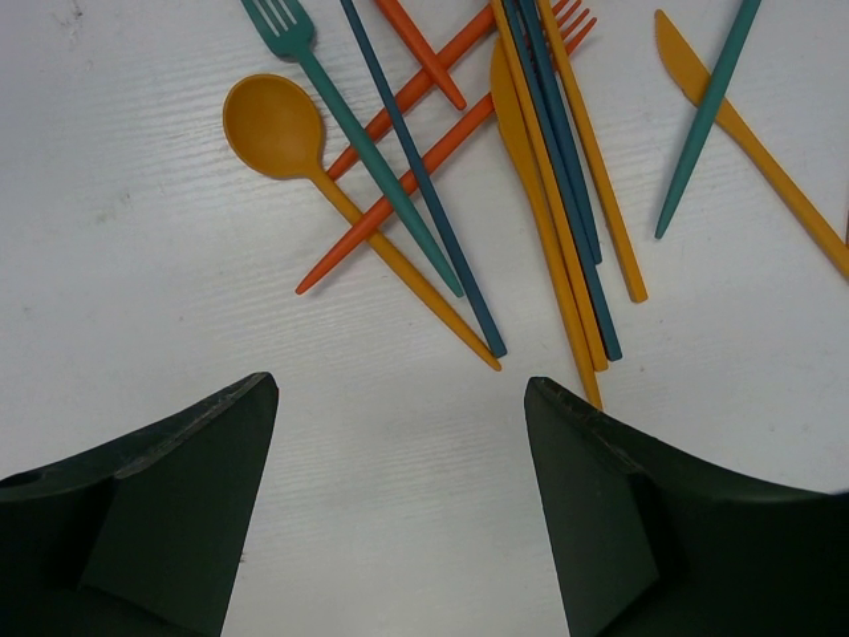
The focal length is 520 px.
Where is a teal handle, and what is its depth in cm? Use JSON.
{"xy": [378, 169], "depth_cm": 22.6}
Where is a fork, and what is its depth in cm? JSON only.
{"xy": [284, 25], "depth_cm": 23.0}
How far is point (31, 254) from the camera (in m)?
0.249
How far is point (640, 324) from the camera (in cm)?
25.7
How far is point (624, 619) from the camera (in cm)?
8.1
